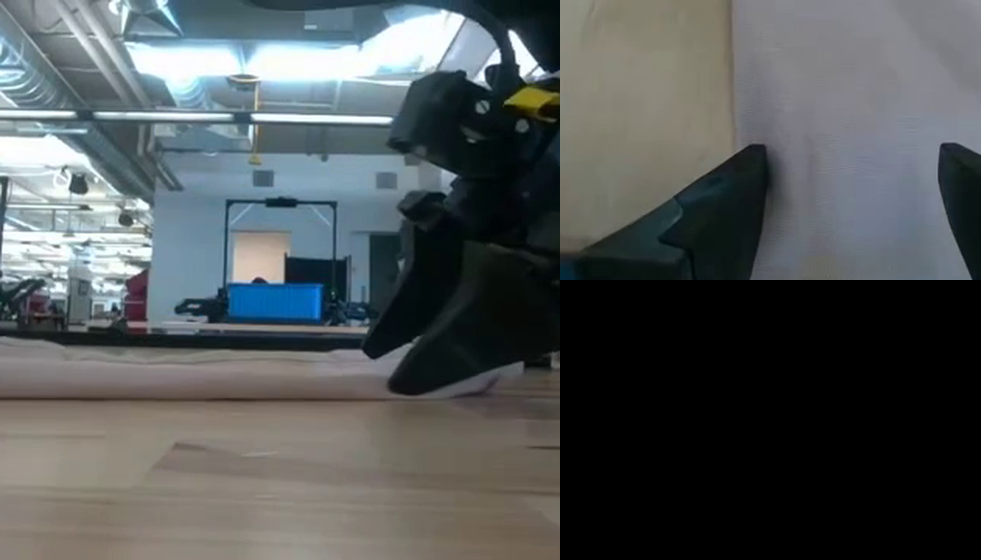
From where the picture was taken, the cloth seen at (879,36) is about 13.2 cm away.
Lining the jaws up with the cloth seen at (879,36) requires a translation of 1.0 cm to the right and 2.8 cm up.
